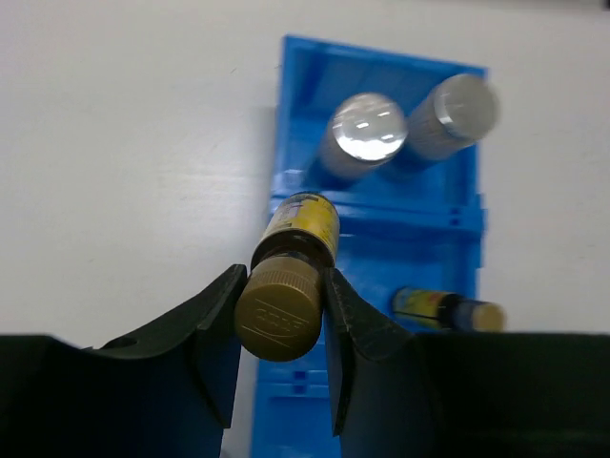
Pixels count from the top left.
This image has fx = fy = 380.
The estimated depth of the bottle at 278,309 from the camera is 0.117 meters.
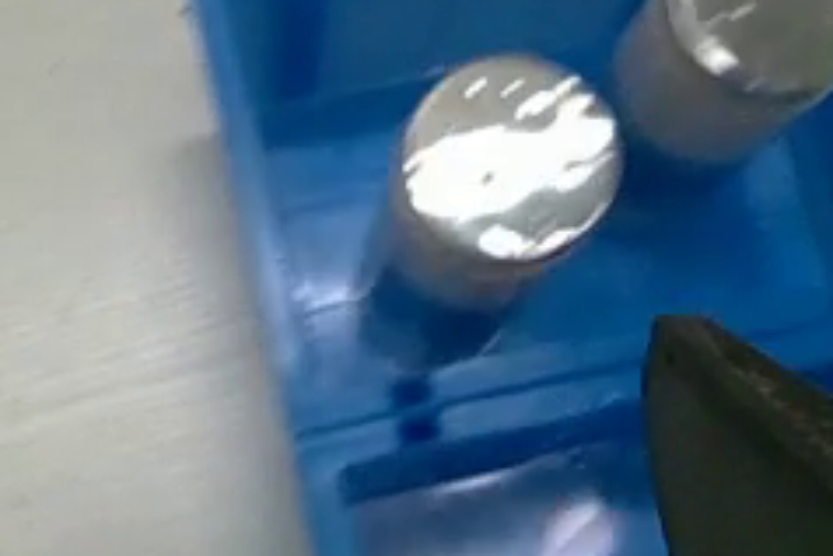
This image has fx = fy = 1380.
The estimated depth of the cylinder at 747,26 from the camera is 0.380 meters.
